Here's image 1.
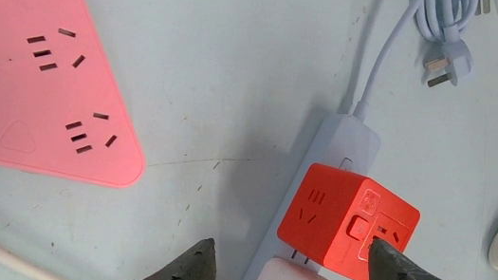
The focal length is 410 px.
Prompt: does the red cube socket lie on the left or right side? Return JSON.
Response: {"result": "right"}

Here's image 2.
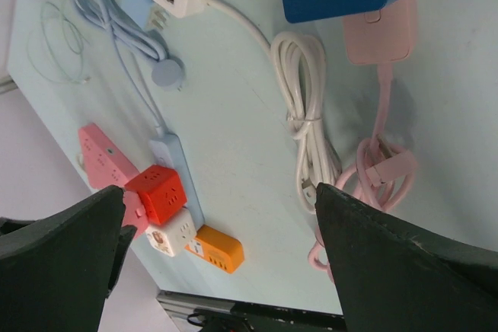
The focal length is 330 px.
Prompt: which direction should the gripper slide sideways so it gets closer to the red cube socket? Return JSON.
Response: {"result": "left"}

